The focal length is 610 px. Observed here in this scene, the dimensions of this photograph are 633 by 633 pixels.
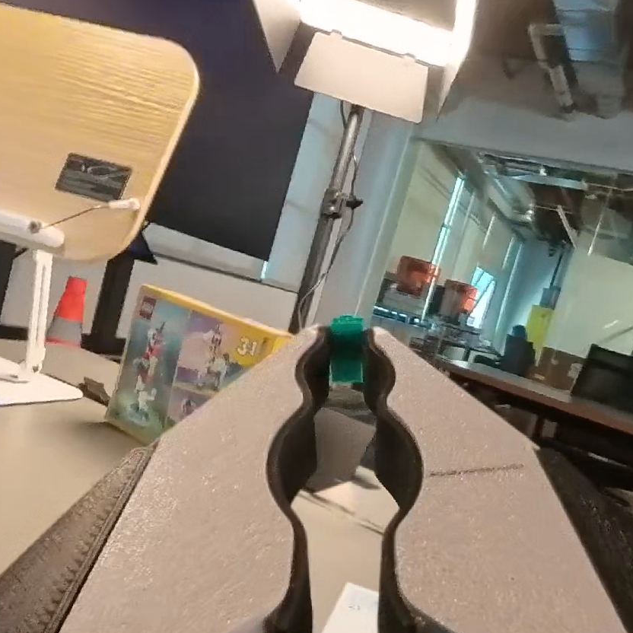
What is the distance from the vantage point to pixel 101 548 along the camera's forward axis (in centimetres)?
7.8

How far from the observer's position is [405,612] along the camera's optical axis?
6.7 cm

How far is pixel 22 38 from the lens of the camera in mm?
683

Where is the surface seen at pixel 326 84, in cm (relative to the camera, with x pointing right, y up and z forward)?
(1.7, 30.0, 86.5)

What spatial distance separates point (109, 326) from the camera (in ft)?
6.827

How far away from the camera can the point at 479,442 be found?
0.094m

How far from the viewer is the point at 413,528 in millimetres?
78

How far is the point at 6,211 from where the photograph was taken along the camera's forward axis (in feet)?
1.971

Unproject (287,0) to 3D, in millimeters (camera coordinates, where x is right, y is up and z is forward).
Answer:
(-31, 357, 765)

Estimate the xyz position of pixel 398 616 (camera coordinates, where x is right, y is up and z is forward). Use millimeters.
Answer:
(10, -35, 67)

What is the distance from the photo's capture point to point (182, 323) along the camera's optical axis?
558mm

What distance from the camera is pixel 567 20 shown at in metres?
3.732
